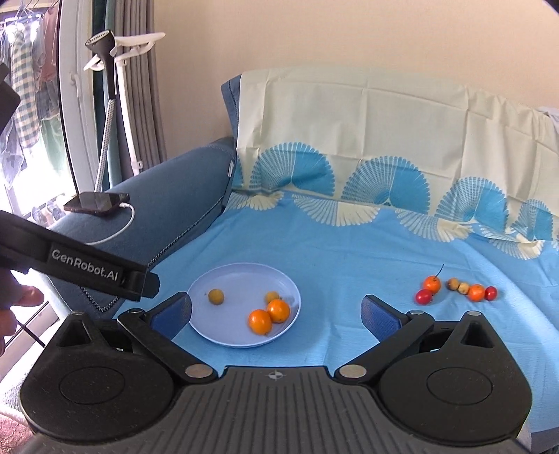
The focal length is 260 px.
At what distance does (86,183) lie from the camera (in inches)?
36.95

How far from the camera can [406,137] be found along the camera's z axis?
0.624m

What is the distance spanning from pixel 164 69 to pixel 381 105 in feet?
2.917

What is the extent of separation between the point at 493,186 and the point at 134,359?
2.789 ft

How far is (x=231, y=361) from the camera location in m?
0.334

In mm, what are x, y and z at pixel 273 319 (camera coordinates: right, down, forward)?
(-5, 127, 382)

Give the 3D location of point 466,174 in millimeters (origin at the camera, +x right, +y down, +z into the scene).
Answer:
(544, -174, 593)

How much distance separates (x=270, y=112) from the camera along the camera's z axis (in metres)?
0.705

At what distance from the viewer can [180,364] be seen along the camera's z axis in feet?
0.193

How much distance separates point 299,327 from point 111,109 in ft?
2.783

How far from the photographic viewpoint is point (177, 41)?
0.801 metres

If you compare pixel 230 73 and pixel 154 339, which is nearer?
pixel 154 339

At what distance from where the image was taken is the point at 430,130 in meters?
0.593

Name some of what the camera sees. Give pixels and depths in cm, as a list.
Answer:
- pale lilac plate (241, 279): 47.2 cm
- small yellow-green fruit (271, 297): 42.4 cm
- blue sheet (349, 265): 51.9 cm

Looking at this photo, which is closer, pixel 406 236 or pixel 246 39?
pixel 406 236

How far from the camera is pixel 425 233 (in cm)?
60.3

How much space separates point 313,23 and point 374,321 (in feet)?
2.973

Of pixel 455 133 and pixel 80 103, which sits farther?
pixel 80 103
